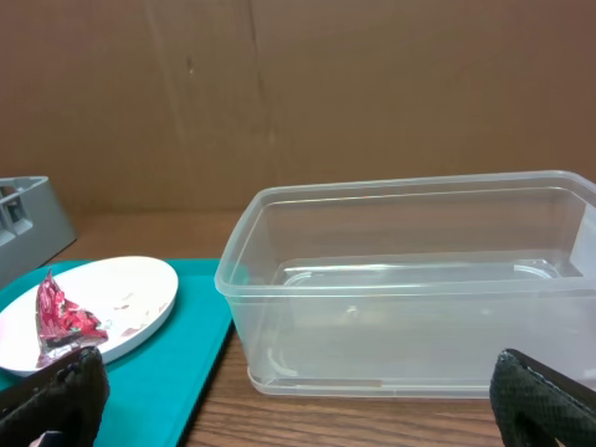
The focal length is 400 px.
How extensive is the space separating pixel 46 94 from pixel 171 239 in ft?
1.03

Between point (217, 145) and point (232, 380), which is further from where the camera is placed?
point (217, 145)

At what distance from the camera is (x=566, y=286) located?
244mm

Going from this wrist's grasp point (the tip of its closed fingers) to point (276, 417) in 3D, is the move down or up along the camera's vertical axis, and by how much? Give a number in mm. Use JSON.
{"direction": "down", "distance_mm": 111}

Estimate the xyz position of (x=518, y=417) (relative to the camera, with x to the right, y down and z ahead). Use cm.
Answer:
(4.6, 4.1, 8.4)

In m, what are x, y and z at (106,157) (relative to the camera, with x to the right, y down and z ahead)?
(-0.320, -0.111, 0.667)

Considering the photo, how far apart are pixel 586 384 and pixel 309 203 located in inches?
10.88

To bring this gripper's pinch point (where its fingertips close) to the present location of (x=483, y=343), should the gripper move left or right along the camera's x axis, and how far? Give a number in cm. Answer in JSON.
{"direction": "right", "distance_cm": 12.8}

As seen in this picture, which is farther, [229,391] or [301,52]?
[301,52]

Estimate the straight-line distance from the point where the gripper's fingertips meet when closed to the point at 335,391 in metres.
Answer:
0.24

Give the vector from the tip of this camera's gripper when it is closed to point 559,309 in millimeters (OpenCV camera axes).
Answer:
(166, 20, 159)

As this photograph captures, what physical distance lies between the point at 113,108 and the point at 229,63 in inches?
8.09

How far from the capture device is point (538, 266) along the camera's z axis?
422mm

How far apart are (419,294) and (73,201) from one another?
2.218 ft

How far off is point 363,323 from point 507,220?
0.765 feet

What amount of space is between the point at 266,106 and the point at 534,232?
0.38 metres

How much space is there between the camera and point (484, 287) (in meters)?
0.25

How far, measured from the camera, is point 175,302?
444 mm

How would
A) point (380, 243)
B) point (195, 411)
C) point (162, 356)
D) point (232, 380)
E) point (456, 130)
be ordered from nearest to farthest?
point (195, 411)
point (232, 380)
point (162, 356)
point (380, 243)
point (456, 130)

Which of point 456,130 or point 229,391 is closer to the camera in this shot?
point 229,391

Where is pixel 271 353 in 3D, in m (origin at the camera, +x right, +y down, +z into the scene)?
(-0.020, 0.098, 0.305)

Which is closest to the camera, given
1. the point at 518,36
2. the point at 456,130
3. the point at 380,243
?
the point at 380,243

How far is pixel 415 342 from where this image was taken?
0.28 metres

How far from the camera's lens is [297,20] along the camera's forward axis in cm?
52.2

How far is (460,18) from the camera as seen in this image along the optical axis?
19.33 inches

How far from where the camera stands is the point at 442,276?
43.0cm

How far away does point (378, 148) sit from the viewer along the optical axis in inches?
22.91
